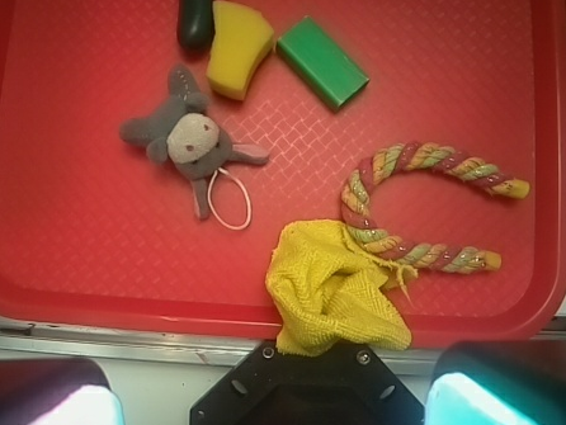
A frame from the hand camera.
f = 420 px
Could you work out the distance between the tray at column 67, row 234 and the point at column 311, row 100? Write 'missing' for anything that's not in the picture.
About 189mm, straight-line.
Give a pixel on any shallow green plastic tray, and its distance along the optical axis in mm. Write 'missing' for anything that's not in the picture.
missing
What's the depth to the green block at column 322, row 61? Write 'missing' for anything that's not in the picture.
Close to 276mm.
